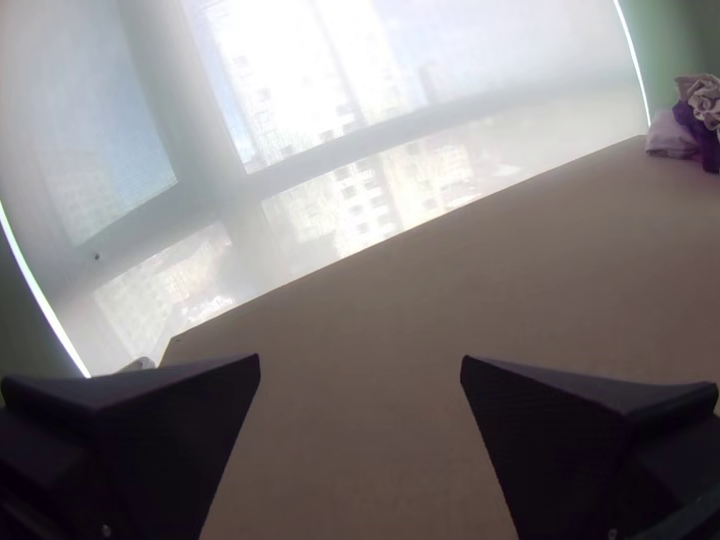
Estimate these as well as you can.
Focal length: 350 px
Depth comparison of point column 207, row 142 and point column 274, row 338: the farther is point column 207, row 142.
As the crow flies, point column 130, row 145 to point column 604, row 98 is 48.4 inches.
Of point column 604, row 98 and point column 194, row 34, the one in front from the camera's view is point column 194, row 34.
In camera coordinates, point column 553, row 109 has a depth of 28.3 inches.
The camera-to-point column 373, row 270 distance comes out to 17.5 inches.
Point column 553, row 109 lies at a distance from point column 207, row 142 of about 32.2 inches.
